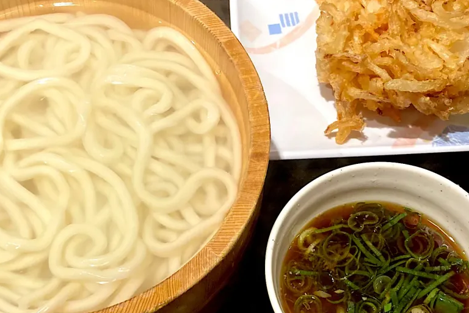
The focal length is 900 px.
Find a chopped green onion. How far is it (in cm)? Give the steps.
Position in the image: (436, 283)
Edges: (417, 296), (454, 271)
Span in pixels = √((454 - 417)² + (296 - 271)²) = 45 px
True span ≈ 2.4 cm
Distance from the camera = focal length · true span / span in pixels = 900 · 2.4 / 45 = 48.0 cm
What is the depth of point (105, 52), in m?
0.512
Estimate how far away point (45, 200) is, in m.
0.474
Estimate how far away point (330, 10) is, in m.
0.578
